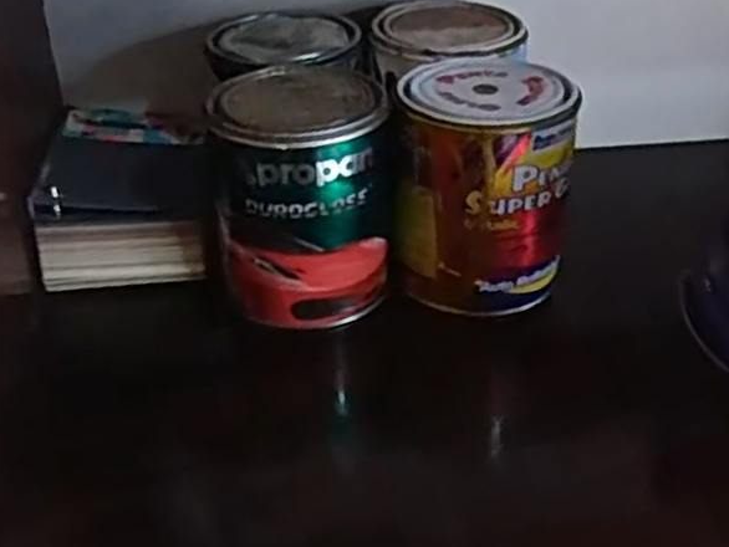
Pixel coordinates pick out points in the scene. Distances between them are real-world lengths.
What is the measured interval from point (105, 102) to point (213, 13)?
0.360 feet

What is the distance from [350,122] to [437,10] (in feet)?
0.637

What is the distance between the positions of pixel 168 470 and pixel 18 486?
0.102m

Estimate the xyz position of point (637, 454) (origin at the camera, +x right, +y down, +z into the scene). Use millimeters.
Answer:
(192, 127, 619)

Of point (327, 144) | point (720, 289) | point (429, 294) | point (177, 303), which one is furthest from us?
point (177, 303)

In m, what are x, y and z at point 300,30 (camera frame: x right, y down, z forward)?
(-0.045, -0.171, 0.611)

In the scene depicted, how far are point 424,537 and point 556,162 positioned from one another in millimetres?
287

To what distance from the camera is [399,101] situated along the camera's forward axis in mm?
499

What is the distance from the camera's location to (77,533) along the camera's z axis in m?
0.520

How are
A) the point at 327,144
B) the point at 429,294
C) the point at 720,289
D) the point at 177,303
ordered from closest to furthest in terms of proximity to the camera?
the point at 720,289 < the point at 327,144 < the point at 429,294 < the point at 177,303

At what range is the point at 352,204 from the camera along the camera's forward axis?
0.499 meters

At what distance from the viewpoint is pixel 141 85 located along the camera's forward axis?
0.670 metres

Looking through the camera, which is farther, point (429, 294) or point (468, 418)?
point (468, 418)

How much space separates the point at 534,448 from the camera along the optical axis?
2.079 ft

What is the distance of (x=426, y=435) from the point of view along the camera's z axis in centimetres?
63.8

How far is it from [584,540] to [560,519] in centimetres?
2.2

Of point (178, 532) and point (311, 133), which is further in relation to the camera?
point (178, 532)

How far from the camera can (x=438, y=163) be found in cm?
49.6

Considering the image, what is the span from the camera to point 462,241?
1.695 feet

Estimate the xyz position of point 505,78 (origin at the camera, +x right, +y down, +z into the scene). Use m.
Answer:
(0.086, -0.118, 0.529)

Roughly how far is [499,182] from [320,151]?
0.335ft

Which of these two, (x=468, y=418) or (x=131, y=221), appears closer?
(x=131, y=221)

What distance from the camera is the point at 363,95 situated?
511 millimetres
